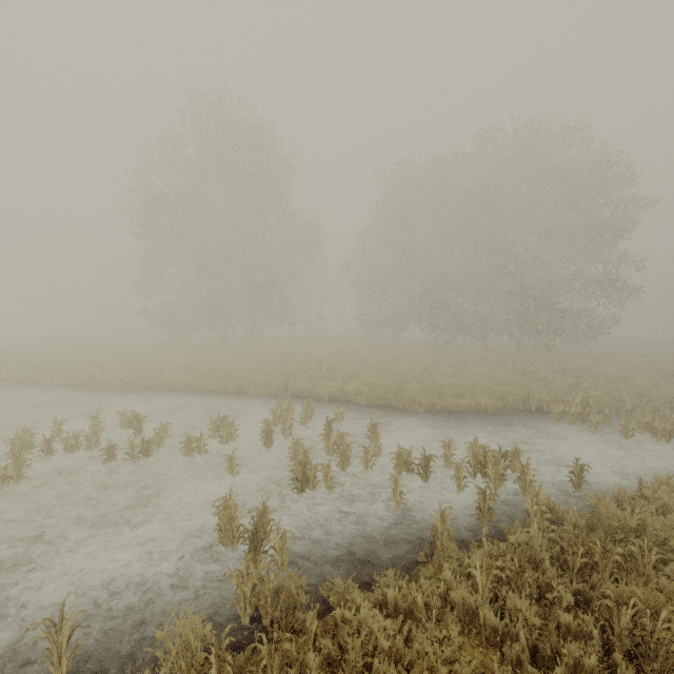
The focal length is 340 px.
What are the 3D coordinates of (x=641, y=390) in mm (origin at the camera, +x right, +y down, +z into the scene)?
(13705, 2391, 15148)

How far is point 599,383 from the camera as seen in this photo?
16203 millimetres

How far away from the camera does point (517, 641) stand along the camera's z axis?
3.54 m

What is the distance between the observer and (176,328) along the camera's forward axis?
2670cm

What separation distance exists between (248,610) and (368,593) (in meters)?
1.50

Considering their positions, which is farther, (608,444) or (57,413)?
(57,413)

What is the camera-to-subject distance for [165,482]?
7.69m

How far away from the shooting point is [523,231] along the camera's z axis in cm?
2570

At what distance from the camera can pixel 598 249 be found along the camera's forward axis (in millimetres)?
21016

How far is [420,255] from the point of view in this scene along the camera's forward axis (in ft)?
98.2

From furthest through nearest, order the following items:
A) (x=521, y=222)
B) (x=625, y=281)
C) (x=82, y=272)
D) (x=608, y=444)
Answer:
1. (x=82, y=272)
2. (x=521, y=222)
3. (x=625, y=281)
4. (x=608, y=444)

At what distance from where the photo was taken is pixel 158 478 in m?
7.88

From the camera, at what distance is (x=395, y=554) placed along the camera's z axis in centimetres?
529

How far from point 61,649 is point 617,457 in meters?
11.9

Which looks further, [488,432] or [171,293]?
[171,293]

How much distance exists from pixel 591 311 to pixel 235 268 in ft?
88.6

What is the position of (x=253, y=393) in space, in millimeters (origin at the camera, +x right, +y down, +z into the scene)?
(-3597, 2420, 14477)

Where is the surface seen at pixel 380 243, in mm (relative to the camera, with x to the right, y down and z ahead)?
(4118, -8781, 31750)

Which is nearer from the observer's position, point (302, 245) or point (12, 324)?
point (302, 245)

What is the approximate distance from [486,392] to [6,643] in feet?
50.5

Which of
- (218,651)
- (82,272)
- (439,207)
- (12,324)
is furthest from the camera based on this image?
(82,272)
